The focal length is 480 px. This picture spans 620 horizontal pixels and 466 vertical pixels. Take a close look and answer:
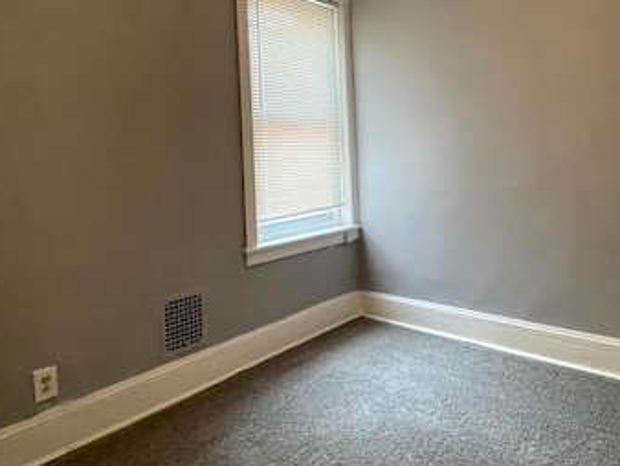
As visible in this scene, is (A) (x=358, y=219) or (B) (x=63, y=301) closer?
(B) (x=63, y=301)

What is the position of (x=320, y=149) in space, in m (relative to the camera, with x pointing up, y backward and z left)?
(0.55, -3.10, -0.08)

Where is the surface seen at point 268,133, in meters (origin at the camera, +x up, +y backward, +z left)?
(0.59, -2.79, 0.22)

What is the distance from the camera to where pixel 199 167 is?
2484mm

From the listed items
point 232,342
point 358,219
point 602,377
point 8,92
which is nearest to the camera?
point 8,92

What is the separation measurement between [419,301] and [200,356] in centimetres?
131

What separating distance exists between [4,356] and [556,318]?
7.87 feet

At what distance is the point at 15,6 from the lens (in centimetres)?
189

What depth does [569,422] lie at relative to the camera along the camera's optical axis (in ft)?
6.39

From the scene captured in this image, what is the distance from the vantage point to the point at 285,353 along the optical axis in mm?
2903

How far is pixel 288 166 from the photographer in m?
2.92

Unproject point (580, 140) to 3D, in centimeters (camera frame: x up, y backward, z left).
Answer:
(46, -219, -135)

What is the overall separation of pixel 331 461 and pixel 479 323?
1.28m

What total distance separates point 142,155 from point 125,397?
3.42ft

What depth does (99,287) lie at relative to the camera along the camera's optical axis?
2235 millimetres

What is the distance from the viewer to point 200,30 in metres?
2.40

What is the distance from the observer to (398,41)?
2.84 meters

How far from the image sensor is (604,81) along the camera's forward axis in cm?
205

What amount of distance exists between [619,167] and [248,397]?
80.5 inches

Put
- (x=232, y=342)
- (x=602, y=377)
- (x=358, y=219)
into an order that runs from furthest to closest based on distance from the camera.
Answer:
1. (x=358, y=219)
2. (x=232, y=342)
3. (x=602, y=377)

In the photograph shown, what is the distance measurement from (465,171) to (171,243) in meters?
1.60

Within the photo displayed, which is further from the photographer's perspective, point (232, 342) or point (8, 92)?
point (232, 342)

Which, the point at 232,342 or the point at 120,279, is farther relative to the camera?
the point at 232,342
